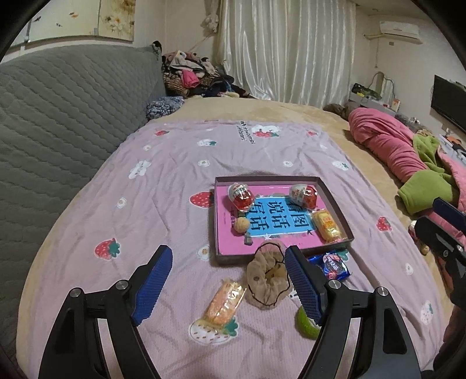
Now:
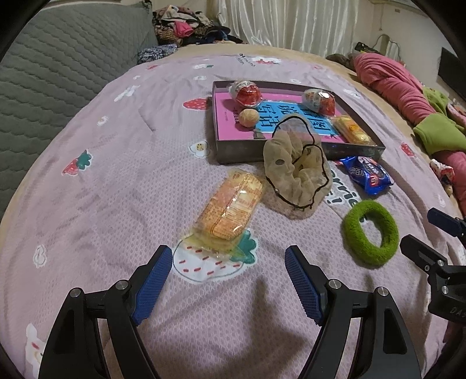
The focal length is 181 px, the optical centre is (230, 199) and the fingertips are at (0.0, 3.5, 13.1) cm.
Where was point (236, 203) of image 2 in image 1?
[227, 305]
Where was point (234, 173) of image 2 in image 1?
[227, 283]
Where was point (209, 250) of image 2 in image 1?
[211, 328]
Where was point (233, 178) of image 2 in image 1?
[226, 287]
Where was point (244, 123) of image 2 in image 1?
[238, 230]
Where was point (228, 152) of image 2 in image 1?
[224, 259]
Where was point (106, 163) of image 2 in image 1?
[133, 256]
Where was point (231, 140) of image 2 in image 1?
[226, 255]
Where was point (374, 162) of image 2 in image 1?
[338, 257]
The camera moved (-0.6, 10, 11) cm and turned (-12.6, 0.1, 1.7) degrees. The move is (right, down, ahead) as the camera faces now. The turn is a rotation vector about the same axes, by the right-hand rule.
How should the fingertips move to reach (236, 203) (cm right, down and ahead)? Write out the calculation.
In image 1: (227, 305)
Lens distortion: too large to triangulate
Depth by eye: about 15.9 cm
Right of the camera = (x - centre x) * depth / focal length = (236 - 230) * 15.9 / 181 = 0.5 cm
Down from the camera = (y - centre y) * depth / focal length = (203 - 199) * 15.9 / 181 = 0.4 cm
Offset = (right, down, depth) - fingertips = (0.5, 0.4, 15.9) - (0.0, 3.5, 13.1) = (0.5, -3.1, 2.8) cm
Between the fingers? no
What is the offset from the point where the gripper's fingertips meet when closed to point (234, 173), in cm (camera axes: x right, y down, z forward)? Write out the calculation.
In image 1: (227, 283)
Lens distortion: too large to triangulate
Depth by eye: about 18.2 cm
Right of the camera = (x - centre x) * depth / focal length = (234 - 230) * 18.2 / 181 = 0.4 cm
Down from the camera = (y - centre y) * depth / focal length = (173 - 199) * 18.2 / 181 = -2.6 cm
Offset = (right, down, depth) - fingertips = (0.4, -2.6, 18.2) - (0.0, 3.5, 13.1) = (0.4, -6.1, 5.1) cm
Between the fingers? no
